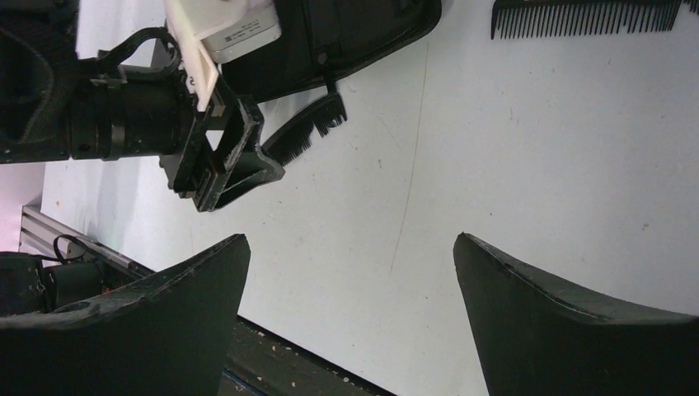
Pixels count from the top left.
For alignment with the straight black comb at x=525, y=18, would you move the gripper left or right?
For the straight black comb at x=525, y=18, it's right.
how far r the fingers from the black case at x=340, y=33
roughly 226 millimetres
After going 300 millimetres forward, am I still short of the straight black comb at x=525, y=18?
No
